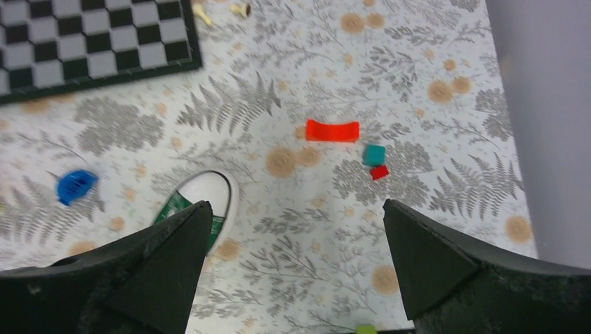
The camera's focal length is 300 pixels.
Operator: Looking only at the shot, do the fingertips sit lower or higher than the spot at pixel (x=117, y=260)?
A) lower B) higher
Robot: B
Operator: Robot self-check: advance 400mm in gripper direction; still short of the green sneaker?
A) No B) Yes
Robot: A
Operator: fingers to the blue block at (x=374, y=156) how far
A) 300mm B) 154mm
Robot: A
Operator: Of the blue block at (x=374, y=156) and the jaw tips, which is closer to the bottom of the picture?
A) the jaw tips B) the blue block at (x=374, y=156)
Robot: A
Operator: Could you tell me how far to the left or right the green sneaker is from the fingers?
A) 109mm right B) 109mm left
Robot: B
